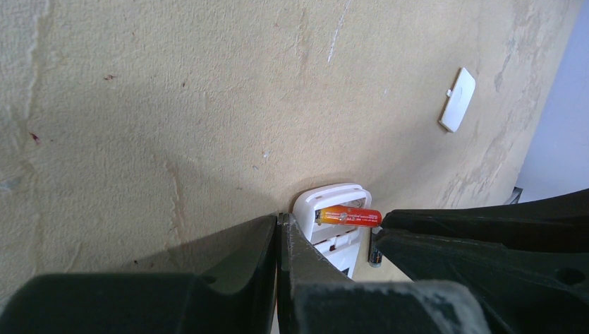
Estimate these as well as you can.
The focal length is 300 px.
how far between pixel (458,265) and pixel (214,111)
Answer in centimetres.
Roughly 13 centimetres in a straight line.
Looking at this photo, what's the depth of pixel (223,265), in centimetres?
I'd say 8 centimetres.
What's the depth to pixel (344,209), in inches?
Its depth is about 6 inches.
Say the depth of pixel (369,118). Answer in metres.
0.18 metres.
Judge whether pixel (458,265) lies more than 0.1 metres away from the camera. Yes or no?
Yes.
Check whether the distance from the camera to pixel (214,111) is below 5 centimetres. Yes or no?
No.
